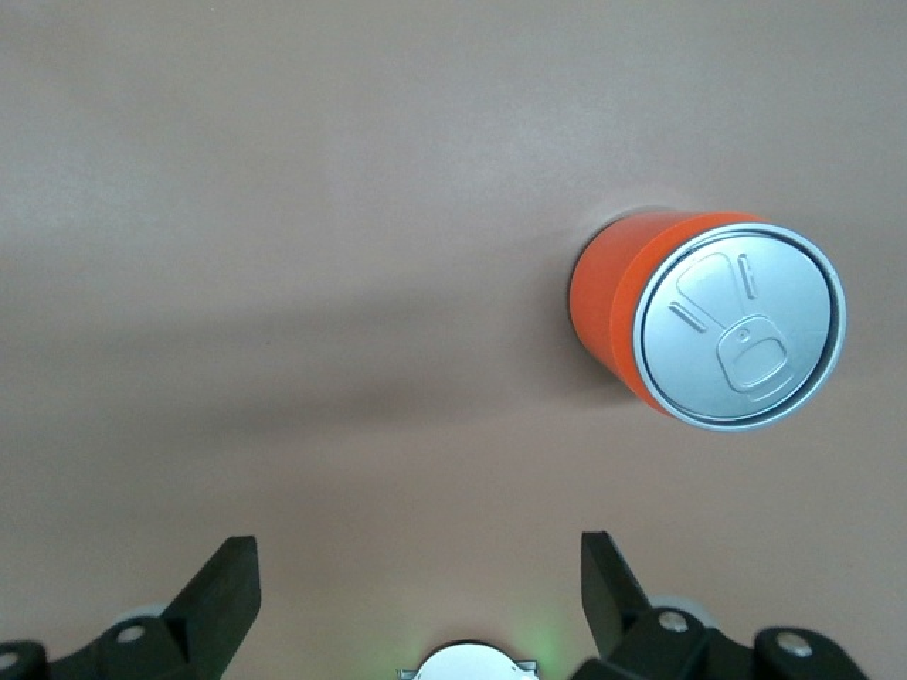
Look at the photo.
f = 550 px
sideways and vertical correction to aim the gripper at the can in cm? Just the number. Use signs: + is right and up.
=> (+21, +5)
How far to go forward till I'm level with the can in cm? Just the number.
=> 26
